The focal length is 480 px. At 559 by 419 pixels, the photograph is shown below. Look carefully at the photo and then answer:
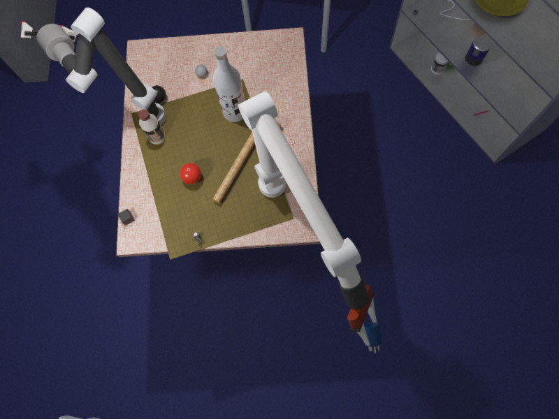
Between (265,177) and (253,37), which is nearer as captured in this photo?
(265,177)

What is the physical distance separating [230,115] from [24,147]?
4.520ft

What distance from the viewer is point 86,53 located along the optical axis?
1188mm

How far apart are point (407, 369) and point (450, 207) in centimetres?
72.5

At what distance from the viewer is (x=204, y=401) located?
193.5 centimetres

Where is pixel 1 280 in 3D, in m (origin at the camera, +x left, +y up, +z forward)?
(1.220, -0.312, 2.126)

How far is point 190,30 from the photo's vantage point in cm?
251.4

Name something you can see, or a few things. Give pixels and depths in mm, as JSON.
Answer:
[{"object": "bottle", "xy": [151, 127], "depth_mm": 1404}, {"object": "ball", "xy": [200, 70], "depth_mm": 1538}, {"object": "block", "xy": [126, 217], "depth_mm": 1394}]

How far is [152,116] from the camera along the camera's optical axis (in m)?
1.403

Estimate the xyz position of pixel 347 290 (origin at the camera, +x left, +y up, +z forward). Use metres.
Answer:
(-0.150, -0.178, 1.067)

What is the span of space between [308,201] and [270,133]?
0.552ft

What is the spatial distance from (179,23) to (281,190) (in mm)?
1547

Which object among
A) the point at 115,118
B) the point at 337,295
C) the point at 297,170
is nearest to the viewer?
the point at 297,170

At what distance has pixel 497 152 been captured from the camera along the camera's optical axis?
2219 mm

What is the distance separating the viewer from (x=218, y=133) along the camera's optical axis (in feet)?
4.928

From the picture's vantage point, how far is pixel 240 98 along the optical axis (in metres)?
1.411

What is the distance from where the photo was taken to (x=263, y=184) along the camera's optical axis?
1.404m

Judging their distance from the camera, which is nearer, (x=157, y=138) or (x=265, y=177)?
(x=265, y=177)
